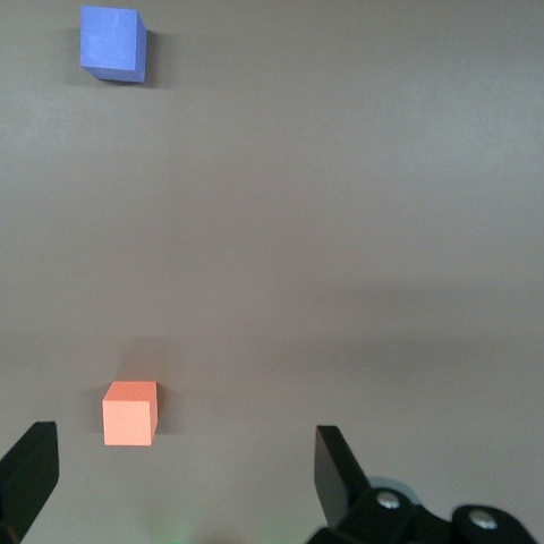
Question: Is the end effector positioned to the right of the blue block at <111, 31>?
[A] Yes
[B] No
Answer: [A]

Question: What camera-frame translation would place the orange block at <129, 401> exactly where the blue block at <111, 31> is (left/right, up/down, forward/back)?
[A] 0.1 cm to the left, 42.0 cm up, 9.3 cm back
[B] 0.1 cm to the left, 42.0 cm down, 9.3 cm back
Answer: [A]

